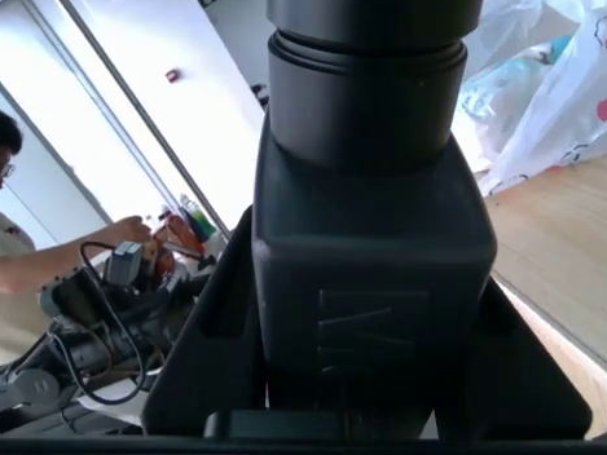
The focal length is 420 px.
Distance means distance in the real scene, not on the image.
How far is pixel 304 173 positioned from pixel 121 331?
1.554 feet

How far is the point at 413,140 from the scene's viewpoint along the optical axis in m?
0.07

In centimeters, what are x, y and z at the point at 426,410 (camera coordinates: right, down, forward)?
(2.6, 3.8, 8.7)

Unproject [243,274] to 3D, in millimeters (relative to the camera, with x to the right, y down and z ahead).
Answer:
(-13, 11, 94)

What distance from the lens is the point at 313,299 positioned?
2.64 inches

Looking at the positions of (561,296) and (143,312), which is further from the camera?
(143,312)

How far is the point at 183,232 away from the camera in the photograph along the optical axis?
1.60 m

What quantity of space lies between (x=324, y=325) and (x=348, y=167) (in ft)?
0.09

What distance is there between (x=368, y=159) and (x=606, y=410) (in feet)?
0.69

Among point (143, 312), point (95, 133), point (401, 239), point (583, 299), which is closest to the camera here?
point (401, 239)

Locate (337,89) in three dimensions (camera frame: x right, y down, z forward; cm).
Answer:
(0.5, -2.1, 6.3)

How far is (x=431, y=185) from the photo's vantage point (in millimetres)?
70

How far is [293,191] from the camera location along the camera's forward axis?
2.68 inches

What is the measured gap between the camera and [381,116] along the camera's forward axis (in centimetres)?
6.4

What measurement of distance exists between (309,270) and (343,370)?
0.03m

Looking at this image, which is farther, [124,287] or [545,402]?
[124,287]

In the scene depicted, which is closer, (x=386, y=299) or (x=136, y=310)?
(x=386, y=299)

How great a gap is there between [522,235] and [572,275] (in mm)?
62

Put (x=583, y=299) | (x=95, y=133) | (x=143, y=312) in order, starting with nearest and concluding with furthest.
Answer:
(x=583, y=299) → (x=143, y=312) → (x=95, y=133)

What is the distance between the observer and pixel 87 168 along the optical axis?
328.7 cm

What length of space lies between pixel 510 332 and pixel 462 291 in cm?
2.7

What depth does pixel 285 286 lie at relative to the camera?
6.6cm

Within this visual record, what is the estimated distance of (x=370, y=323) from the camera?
70 millimetres
